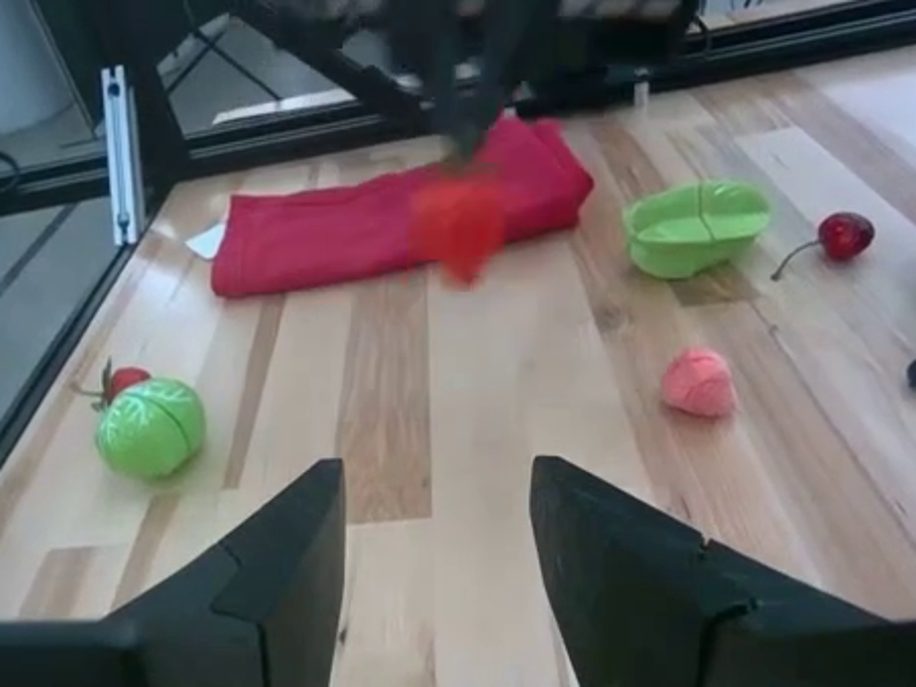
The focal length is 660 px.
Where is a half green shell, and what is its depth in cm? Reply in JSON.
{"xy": [694, 223], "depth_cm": 33.5}
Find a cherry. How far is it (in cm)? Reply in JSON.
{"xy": [833, 238], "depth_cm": 33.3}
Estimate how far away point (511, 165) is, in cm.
42.8
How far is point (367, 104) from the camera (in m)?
0.564
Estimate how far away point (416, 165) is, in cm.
53.2
